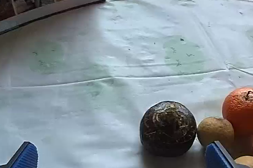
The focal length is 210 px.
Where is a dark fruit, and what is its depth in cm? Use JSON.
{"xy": [167, 128], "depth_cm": 13.3}
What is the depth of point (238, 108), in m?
0.133
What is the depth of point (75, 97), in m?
0.184
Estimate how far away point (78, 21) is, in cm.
28.2
